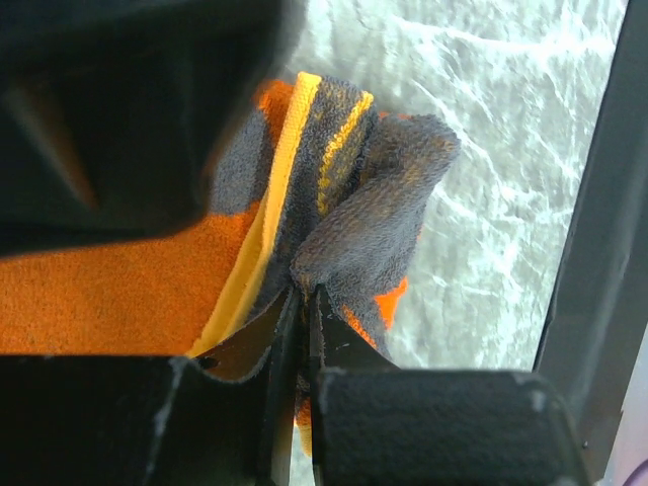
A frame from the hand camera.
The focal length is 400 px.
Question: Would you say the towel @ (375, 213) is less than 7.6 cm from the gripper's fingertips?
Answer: Yes

